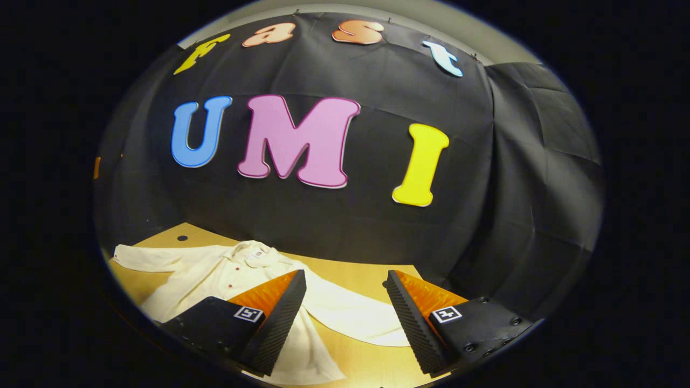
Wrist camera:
depth reading for the surface at (310,238): 562 mm.
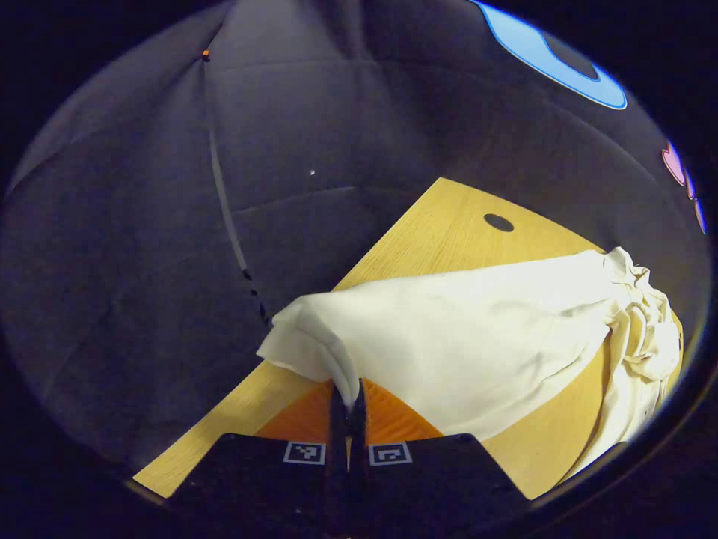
depth reading for the surface at (429,292): 210 mm.
